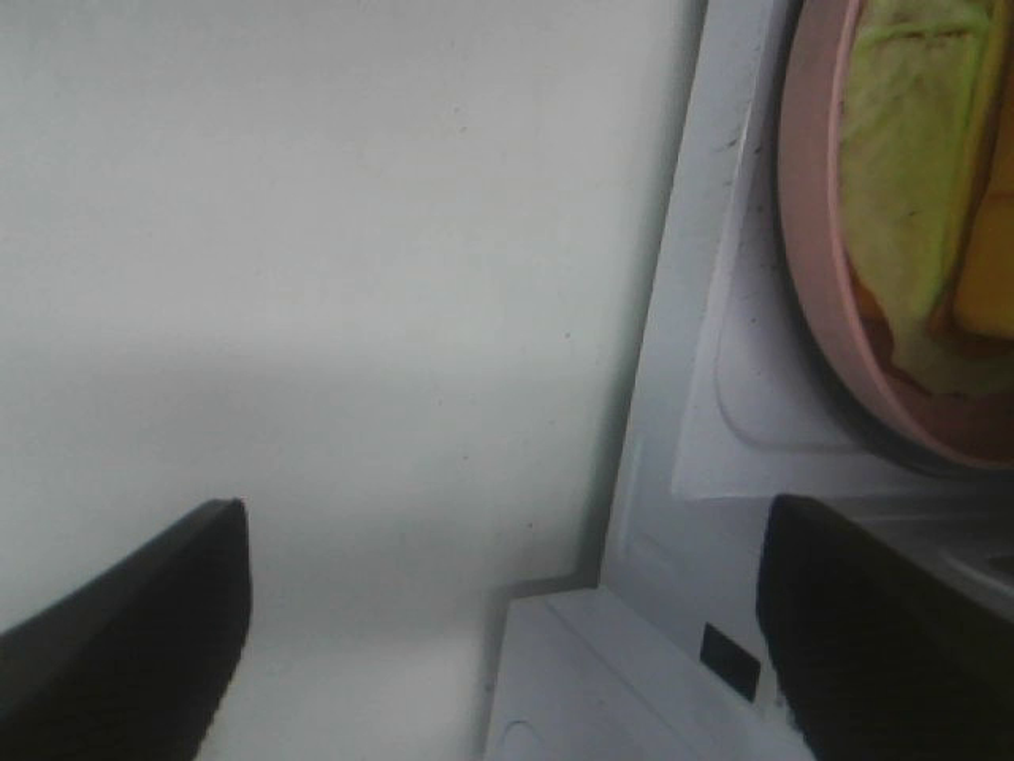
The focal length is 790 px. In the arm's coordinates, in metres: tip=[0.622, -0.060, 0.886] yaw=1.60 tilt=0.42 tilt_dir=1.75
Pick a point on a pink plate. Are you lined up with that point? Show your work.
Pink plate: pixel (970, 432)
Where the gripper would land: (312, 330)
Gap right in the picture ≈ 0.190 m
Gap up in the picture ≈ -0.034 m
Picture right, in the arm's axes = (cos(yaw), sin(yaw)) = (cos(1.60), sin(1.60)) = (-0.029, 1.000)
Picture up, in the arm's axes = (-sin(yaw), cos(yaw)) = (-1.000, -0.029)
Move = gap right × picture right + gap up × picture up = 0.190 × (-0.029, 1.000) + (-0.034) × (-1.000, -0.029) = (0.028, 0.191) m
Target = tip + move = (0.622, -0.060) + (0.028, 0.191) = (0.650, 0.131) m
Length of the move = √(0.028² + 0.191²) = 0.193 m
Lined up (within 0.02 m)? 0.193 ≥ 0.02, so no
